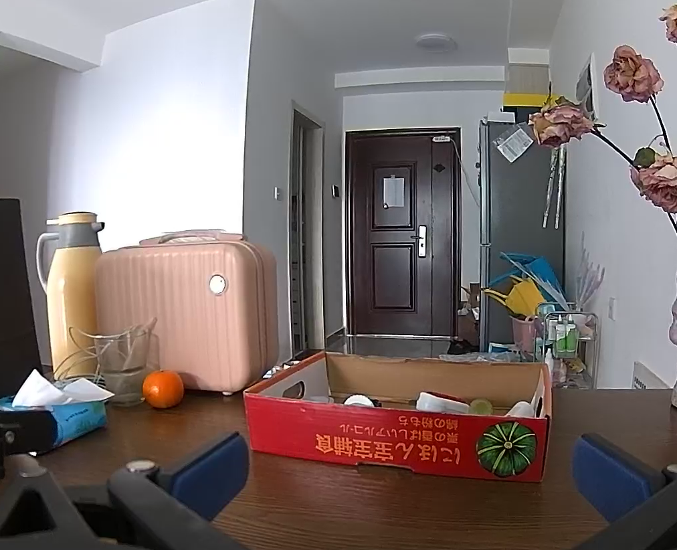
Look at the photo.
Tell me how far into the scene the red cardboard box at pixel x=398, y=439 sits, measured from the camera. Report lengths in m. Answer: 0.47 m, roughly.
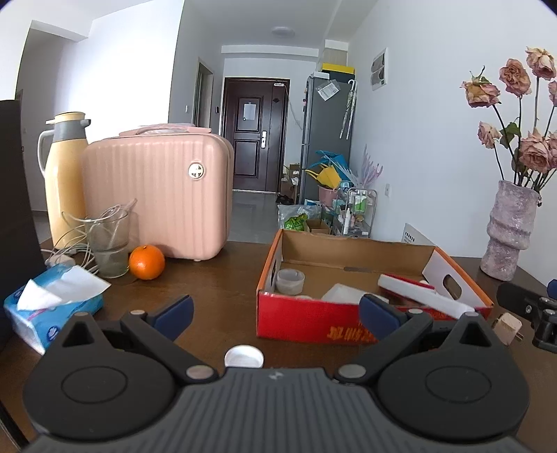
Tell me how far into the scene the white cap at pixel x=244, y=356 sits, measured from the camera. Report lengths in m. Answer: 0.26 m, roughly.
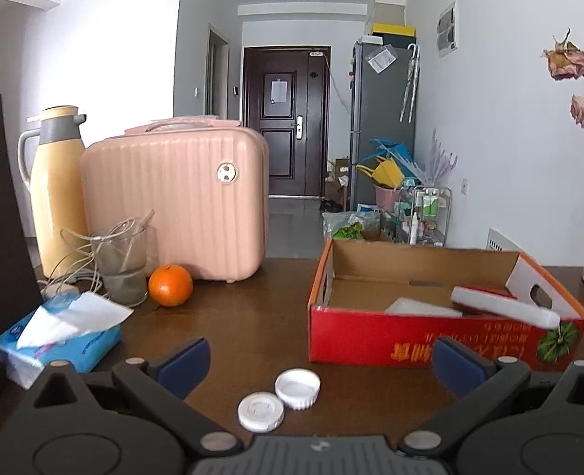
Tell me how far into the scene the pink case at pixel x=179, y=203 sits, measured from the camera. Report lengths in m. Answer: 0.49 m, roughly.
